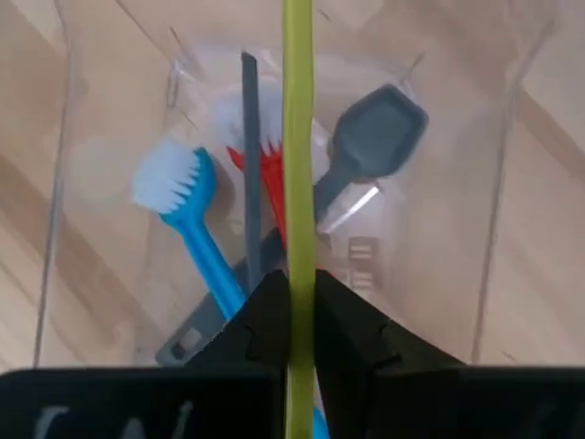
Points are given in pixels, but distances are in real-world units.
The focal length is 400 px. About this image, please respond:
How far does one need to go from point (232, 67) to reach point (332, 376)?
0.200 m

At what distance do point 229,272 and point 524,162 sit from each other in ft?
0.583

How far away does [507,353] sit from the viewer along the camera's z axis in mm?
232

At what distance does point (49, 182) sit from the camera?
0.757 ft

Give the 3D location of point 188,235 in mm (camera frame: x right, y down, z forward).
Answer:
(-51, 8, 190)

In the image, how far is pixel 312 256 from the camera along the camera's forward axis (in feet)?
0.316

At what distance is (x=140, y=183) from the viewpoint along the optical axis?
0.622 feet

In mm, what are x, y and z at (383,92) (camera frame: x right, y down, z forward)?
(42, -60, 190)

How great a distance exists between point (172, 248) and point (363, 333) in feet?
0.594

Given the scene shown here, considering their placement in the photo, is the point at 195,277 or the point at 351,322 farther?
the point at 195,277

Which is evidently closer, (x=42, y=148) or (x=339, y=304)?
(x=339, y=304)

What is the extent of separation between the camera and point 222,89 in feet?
0.760

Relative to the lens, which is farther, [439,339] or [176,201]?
[439,339]

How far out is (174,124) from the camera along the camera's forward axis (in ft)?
0.760

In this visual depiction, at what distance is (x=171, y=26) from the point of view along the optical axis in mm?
232

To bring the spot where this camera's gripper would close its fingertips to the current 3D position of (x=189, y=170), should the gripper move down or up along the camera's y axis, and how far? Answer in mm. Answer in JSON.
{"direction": "up", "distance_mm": 44}

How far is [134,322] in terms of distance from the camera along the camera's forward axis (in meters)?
0.231

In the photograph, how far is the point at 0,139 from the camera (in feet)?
0.757

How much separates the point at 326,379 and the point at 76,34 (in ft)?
0.821

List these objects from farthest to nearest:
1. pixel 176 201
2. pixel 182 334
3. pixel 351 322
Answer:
pixel 182 334, pixel 176 201, pixel 351 322

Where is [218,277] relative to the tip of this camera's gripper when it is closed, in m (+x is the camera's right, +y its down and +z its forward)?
(-0.038, 0.008, 0.078)

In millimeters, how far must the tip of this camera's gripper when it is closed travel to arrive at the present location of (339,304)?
28

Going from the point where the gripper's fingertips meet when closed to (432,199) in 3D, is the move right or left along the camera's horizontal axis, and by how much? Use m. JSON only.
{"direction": "right", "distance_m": 0.077}

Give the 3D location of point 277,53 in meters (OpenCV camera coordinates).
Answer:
(-0.009, -0.098, 0.232)

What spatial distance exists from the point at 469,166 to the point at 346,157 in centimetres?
7.7

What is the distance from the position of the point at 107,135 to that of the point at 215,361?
0.212m

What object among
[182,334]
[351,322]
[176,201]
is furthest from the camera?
[182,334]
